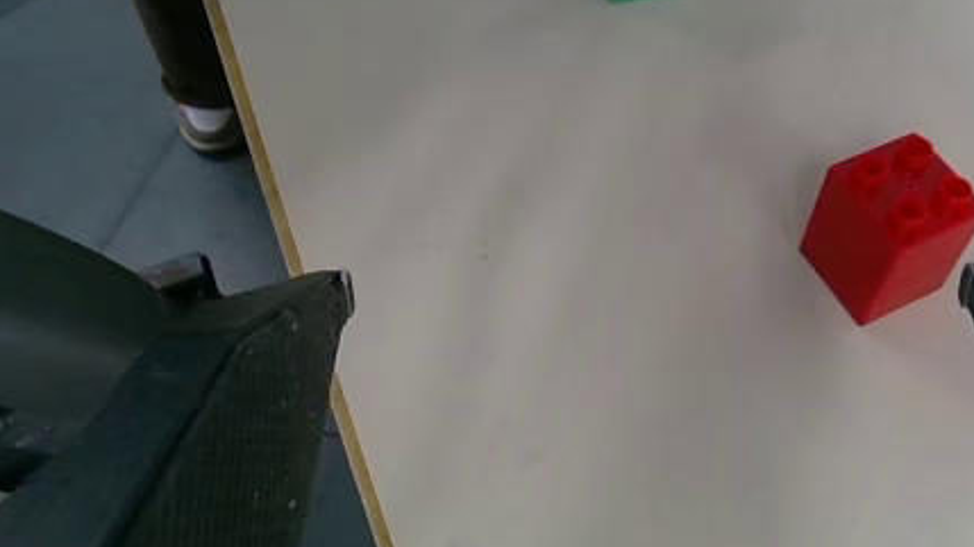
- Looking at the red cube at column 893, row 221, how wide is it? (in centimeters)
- 4.6 cm
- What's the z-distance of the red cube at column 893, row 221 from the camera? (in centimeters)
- 22.1 cm
